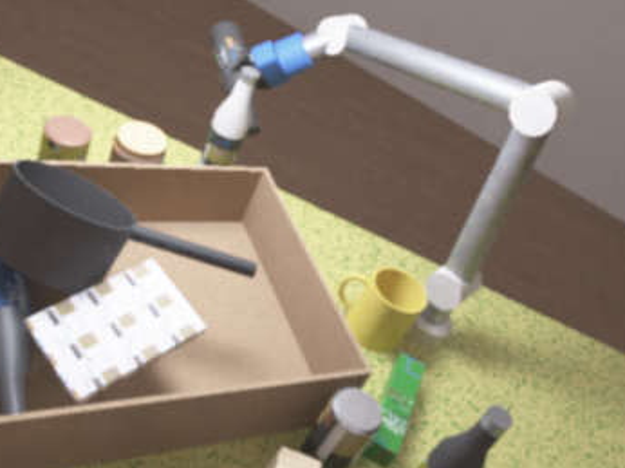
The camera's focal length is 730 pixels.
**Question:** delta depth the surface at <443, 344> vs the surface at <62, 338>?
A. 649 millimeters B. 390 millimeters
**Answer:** B

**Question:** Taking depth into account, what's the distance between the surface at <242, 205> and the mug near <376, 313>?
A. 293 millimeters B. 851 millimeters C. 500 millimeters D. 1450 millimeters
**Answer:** A

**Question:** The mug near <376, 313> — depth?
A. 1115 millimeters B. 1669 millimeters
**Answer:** A

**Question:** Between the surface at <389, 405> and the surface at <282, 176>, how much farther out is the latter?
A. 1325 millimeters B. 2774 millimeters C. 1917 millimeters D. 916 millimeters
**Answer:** C

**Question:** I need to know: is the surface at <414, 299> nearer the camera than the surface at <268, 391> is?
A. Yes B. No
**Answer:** B

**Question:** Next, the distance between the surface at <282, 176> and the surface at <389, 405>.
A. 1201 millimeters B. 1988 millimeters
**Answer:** B

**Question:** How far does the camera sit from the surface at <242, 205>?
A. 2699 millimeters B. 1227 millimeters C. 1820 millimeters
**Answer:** B

